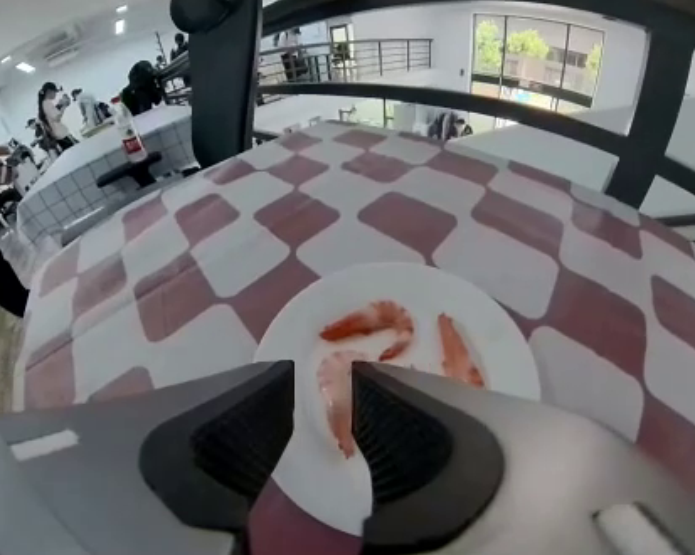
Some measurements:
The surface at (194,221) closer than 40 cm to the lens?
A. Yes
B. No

A

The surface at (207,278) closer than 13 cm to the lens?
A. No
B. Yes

A

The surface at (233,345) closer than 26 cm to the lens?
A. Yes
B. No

A

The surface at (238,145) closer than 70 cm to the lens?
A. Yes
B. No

A

